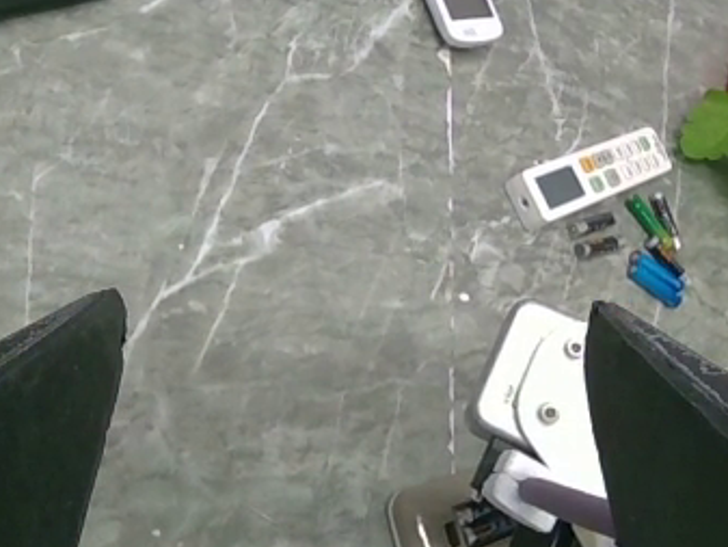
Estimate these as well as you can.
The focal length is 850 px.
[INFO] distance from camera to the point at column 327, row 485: 0.40 m
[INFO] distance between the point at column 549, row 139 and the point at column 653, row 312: 0.13 m
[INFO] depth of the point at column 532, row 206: 0.51 m
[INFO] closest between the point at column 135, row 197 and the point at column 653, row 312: The point at column 135, row 197
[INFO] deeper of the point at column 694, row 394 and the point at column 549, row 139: The point at column 549, row 139
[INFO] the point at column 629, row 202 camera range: 0.58 m
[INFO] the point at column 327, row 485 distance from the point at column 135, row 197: 0.16 m
